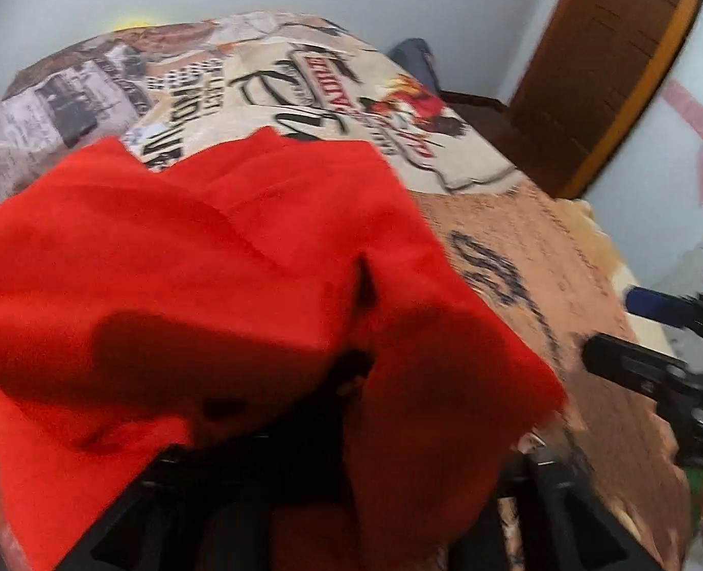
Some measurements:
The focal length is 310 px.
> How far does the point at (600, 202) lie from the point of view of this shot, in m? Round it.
Approx. 0.85m
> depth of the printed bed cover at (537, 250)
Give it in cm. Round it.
Approx. 25cm
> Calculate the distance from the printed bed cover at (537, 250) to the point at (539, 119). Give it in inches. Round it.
Approx. 74in
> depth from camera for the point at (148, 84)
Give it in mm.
Approx. 320mm
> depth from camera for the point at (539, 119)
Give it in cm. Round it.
Approx. 149cm
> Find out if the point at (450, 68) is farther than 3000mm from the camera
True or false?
False
